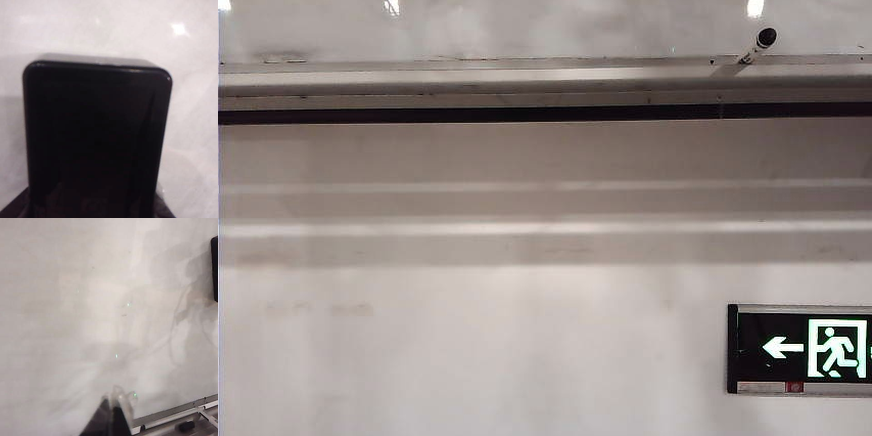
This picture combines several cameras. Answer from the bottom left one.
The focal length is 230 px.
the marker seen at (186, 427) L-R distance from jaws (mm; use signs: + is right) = +128
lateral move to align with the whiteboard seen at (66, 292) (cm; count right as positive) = -6.8
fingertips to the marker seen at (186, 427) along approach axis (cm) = 18.3
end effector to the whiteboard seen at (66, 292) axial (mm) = 113
